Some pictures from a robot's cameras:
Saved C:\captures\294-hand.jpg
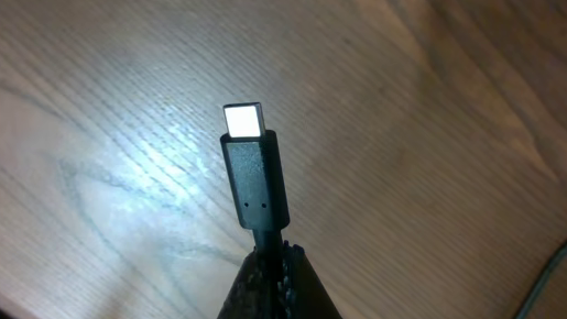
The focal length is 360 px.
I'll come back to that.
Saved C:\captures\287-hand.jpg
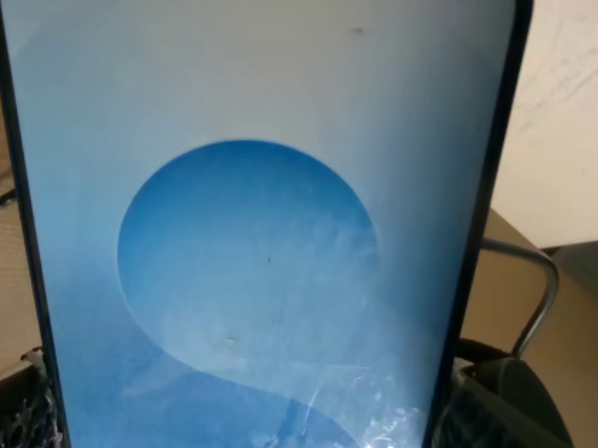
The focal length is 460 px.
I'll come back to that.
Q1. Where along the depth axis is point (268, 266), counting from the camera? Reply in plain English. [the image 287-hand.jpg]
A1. Point (268, 266) sits about 3.1 inches away.

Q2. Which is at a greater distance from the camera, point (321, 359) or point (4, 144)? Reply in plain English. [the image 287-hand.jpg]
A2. I'd go with point (4, 144).

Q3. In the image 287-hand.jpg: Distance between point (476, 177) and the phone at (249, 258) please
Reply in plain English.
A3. About 1.5 inches apart.

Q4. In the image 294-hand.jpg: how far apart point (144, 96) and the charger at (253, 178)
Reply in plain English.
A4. Looks like 7.2 inches.

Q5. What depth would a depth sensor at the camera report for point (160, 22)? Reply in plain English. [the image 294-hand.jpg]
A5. It's roughly 8.7 inches from the lens.

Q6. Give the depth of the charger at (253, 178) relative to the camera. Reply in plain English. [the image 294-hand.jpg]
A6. Approximately 3.4 inches.

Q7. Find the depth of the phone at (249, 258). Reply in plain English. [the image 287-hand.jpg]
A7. Close to 3.1 inches.

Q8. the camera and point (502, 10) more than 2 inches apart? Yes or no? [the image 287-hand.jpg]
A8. Yes

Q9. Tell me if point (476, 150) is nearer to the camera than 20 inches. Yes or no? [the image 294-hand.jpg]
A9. Yes

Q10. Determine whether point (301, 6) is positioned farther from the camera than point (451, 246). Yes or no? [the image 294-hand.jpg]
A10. No

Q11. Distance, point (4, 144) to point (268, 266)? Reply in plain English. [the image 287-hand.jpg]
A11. Roughly 5.9 inches.

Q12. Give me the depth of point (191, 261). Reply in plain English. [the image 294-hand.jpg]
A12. Approximately 11.0 inches.

